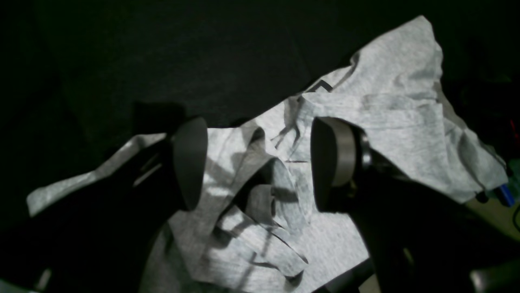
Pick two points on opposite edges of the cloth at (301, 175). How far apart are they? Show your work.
True size ≈ 18.1 cm
Edge pixels: (267, 111), (351, 268)
Apparent size = √((351 - 267)² + (268 - 111)²) = 178 px
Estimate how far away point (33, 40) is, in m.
0.184
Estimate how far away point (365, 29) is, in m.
0.260
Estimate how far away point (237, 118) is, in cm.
21.8
